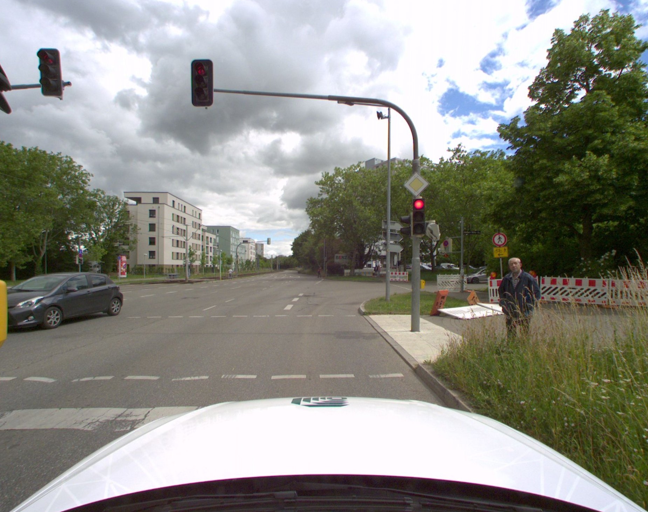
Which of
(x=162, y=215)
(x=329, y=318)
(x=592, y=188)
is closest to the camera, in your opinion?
(x=329, y=318)

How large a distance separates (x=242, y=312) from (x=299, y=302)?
3398 mm

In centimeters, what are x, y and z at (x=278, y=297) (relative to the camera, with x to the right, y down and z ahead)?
(-238, 212, 1746)

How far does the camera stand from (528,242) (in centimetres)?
1974

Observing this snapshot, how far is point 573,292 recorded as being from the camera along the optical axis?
3.77m

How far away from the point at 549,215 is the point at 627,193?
8.07 feet

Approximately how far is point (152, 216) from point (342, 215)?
45559 millimetres

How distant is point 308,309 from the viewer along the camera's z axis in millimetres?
12507

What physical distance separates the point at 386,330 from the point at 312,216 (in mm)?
34832

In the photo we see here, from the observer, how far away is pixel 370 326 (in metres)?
8.91

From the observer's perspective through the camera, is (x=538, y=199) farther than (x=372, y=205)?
No

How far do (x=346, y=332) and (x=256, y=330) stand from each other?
7.26 feet

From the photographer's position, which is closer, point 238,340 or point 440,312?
point 238,340

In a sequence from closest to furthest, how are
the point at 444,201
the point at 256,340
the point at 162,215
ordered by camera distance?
the point at 256,340 < the point at 444,201 < the point at 162,215

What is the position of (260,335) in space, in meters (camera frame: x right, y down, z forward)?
(-1.48, 1.82, 7.75)

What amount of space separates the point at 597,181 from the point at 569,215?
3.67 meters

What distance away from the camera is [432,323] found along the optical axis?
29.9 ft

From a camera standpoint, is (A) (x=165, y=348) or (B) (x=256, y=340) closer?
(A) (x=165, y=348)

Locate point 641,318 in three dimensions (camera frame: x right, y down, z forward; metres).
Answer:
(3.43, 0.68, 3.78)

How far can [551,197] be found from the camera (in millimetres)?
14589

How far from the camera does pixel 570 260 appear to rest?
1609cm

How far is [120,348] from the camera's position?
6.59m

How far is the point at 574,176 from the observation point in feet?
41.2
